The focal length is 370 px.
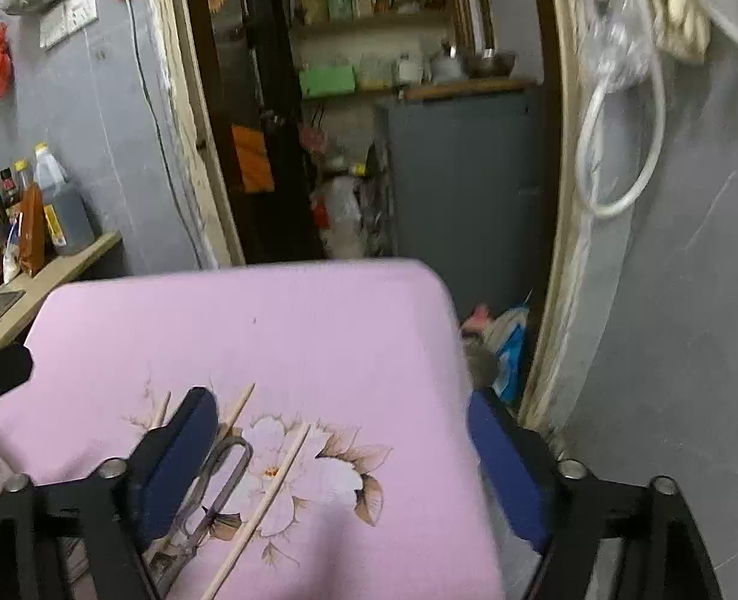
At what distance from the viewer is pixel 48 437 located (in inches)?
8.85

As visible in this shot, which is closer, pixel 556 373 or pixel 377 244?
pixel 556 373

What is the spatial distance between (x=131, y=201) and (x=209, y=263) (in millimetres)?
219

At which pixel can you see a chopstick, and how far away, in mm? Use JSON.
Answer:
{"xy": [258, 520], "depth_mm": 183}

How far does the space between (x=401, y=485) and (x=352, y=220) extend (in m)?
1.455

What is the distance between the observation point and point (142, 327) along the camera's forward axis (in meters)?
0.339

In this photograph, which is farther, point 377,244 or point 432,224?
point 377,244

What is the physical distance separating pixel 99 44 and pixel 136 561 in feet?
2.653

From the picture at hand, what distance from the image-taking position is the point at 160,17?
0.434 meters

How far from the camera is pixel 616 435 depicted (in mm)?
659

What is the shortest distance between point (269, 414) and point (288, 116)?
1.366 metres

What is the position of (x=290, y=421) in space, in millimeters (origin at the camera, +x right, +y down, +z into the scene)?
(-54, 86, 247)

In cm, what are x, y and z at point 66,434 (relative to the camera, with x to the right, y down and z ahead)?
(-26.5, 12.2, 23.1)

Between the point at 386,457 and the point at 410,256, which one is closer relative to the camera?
the point at 386,457

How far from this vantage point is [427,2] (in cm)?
137.2

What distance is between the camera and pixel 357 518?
0.181 meters

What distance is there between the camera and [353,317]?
328mm

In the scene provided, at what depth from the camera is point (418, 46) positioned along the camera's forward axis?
1.552 meters

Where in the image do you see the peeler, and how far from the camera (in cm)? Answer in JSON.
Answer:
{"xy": [210, 490], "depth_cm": 20.0}
